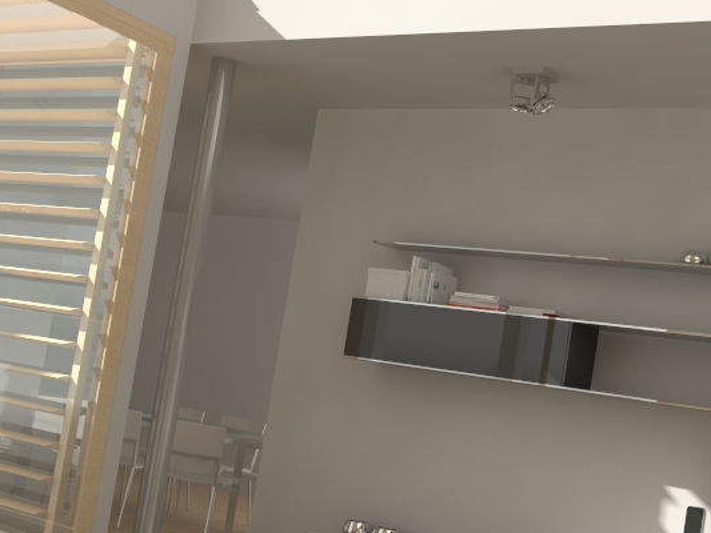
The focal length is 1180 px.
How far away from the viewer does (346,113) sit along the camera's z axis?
650 centimetres

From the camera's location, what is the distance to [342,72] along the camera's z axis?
5.76 meters

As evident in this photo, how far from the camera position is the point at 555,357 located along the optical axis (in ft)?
17.1

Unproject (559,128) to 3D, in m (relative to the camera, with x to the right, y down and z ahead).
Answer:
(0.99, -0.66, 5.75)

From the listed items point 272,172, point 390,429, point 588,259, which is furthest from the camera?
point 272,172

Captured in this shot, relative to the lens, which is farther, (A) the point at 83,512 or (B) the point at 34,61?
(A) the point at 83,512

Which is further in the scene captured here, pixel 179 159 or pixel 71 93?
pixel 179 159

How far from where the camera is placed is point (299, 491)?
6239 mm

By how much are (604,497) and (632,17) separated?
7.05 feet

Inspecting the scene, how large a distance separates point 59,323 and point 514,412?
214 centimetres

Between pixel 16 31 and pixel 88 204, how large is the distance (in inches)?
31.6

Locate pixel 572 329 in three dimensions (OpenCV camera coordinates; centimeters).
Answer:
(96, 28, 521)

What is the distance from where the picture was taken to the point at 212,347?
11793mm

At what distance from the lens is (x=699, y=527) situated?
4887mm

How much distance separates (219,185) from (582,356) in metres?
5.34

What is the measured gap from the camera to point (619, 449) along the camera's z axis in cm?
528

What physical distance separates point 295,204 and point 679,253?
552 cm

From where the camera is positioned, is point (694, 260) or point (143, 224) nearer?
point (694, 260)

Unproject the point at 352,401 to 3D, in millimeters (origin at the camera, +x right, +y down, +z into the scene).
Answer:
(-14, 708, 6147)

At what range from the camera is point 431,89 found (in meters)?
5.81

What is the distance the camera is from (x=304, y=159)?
819cm

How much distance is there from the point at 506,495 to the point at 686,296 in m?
1.26

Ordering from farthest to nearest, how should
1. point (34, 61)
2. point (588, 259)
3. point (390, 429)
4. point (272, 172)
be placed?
point (272, 172) → point (390, 429) → point (588, 259) → point (34, 61)
